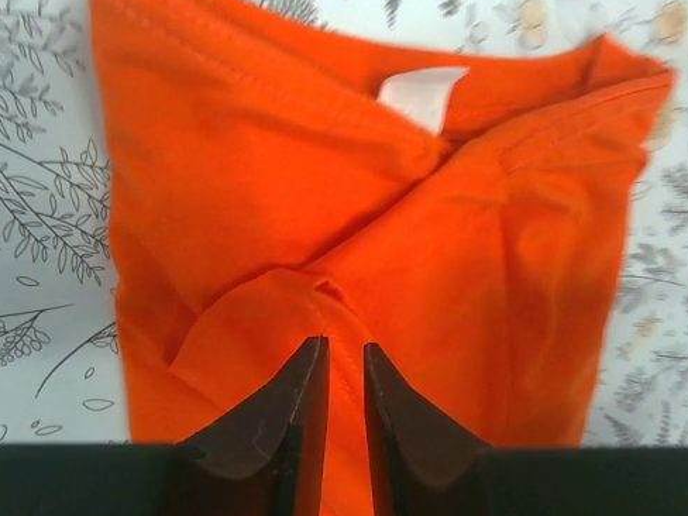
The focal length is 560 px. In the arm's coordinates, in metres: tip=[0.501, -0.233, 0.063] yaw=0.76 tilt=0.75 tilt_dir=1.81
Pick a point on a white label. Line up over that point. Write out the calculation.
White label: at (419, 93)
Going straight down, the gripper lands at: (302, 320)
Error right in the picture ≈ 0.039 m
Error up in the picture ≈ 0.070 m
Picture right, in the arm's axes = (cos(yaw), sin(yaw)) = (cos(0.76), sin(0.76)) = (0.725, 0.689)
Picture up, in the arm's axes = (-sin(yaw), cos(yaw)) = (-0.689, 0.725)
Move = error right · picture right + error up · picture up = 0.039 · (0.725, 0.689) + 0.070 · (-0.689, 0.725) = (-0.020, 0.078) m
Goal = tip + move = (0.501, -0.233) + (-0.020, 0.078) = (0.481, -0.155) m
Length of the move = √((-0.020)² + 0.078²) = 0.081 m
Lined up before the move (within 0.02 m)? 0.081 ≥ 0.02, so no
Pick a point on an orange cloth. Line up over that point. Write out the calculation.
Orange cloth: at (288, 210)
Going straight down, the gripper lands at: (302, 320)
Error right in the picture ≈ -0.003 m
Error up in the picture ≈ 0.035 m
Picture right, in the arm's axes = (cos(yaw), sin(yaw)) = (cos(0.76), sin(0.76)) = (0.725, 0.689)
Picture up, in the arm's axes = (-sin(yaw), cos(yaw)) = (-0.689, 0.725)
Move = error right · picture right + error up · picture up = -0.003 · (0.725, 0.689) + 0.035 · (-0.689, 0.725) = (-0.026, 0.023) m
Goal = tip + move = (0.501, -0.233) + (-0.026, 0.023) = (0.475, -0.210) m
Length of the move = √((-0.026)² + 0.023²) = 0.035 m
Lined up before the move (within 0.02 m)? 0.035 ≥ 0.02, so no
